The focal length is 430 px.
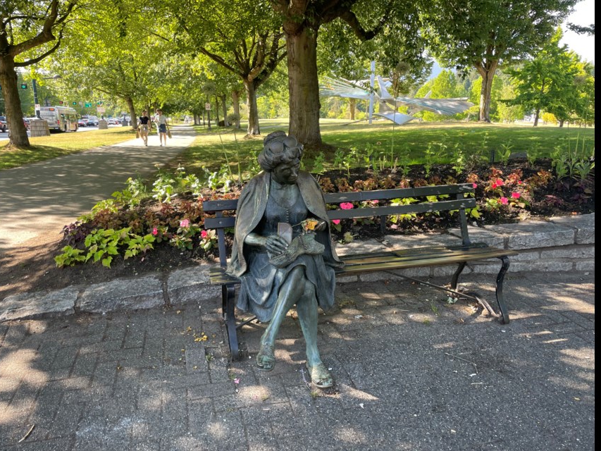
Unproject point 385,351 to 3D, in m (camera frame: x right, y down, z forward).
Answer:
(0.65, 0.97, 3.34)

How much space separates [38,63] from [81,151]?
5800 mm

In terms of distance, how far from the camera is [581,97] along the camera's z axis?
25829 millimetres

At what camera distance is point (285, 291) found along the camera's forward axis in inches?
119

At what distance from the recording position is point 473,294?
4.13m

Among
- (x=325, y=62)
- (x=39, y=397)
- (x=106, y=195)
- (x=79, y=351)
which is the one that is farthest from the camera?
(x=325, y=62)

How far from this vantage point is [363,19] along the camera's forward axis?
1253 cm

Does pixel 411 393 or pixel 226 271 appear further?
pixel 226 271

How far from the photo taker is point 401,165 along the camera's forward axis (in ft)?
24.2

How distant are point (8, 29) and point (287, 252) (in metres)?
16.4

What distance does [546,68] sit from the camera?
26.1 metres

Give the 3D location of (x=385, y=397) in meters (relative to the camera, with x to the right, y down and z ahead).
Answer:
(0.54, 1.11, 2.79)

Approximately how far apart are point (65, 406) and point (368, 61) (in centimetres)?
1742

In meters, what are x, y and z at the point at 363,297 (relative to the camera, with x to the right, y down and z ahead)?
(0.61, 0.71, 4.26)

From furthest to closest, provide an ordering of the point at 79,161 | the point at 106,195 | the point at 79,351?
the point at 79,161 → the point at 106,195 → the point at 79,351

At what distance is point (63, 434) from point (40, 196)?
25.3ft

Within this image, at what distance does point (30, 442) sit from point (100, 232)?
2.63 metres

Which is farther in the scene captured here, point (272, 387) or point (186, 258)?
point (186, 258)

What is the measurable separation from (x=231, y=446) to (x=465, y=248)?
114 inches

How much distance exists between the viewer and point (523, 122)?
2325 inches

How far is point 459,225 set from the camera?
550 centimetres

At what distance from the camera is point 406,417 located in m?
2.61

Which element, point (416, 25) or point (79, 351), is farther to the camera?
point (416, 25)
